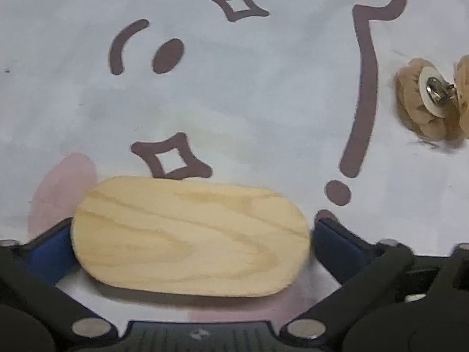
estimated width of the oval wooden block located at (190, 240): 42 mm
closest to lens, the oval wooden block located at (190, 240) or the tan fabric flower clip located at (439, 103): the oval wooden block
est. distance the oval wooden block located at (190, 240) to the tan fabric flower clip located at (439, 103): 156 mm
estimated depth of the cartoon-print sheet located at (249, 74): 184 mm
